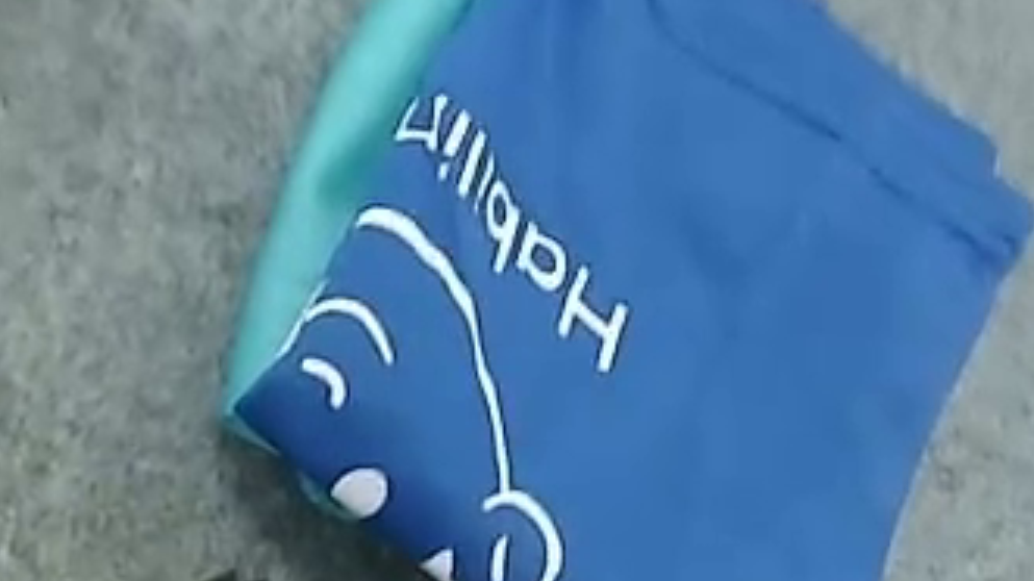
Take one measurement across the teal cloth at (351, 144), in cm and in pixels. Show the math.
Real size ≈ 1.8 cm
Endpoints: (308, 122), (380, 159)
Apparent size = √((380 - 308)² + (159 - 122)²) = 81 px
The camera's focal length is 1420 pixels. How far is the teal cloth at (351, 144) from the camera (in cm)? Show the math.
Depth = focal length · real size / apparent size = 1420 · 1.8 / 81 = 31.6 cm
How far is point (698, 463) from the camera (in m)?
0.327
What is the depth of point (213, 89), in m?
0.299
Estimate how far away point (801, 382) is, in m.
0.346
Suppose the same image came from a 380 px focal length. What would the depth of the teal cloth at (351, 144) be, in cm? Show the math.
Depth = focal length · real size / apparent size = 380 · 1.8 / 81 = 8.4 cm
